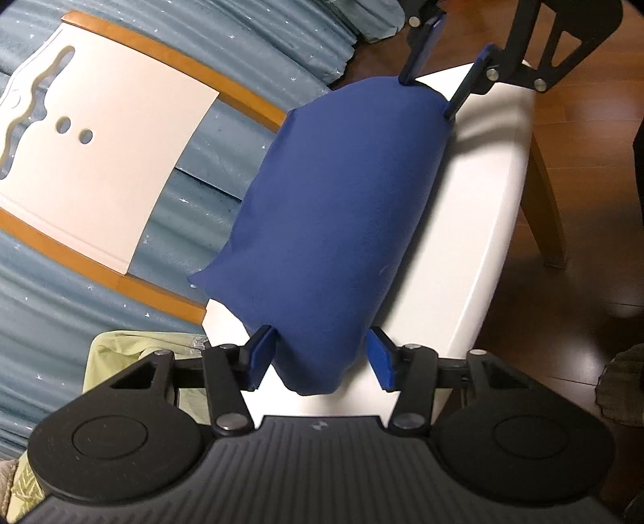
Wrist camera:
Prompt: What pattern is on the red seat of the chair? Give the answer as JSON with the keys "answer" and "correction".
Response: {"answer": null, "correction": "The seat of the chair is not red; it is plain white."}

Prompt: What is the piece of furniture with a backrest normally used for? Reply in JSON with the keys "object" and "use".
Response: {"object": "chair", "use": "sitting on"}

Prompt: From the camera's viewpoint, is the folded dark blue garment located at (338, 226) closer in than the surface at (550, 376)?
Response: yes

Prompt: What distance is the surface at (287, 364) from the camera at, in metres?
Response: 0.159

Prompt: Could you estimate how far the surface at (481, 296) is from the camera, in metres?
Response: 0.155

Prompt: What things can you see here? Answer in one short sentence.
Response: I can see a white and wooden chair, a blue cloth item, a blue-grey curtain, some pale green fabric, a dark wooden floor and black gripper parts.

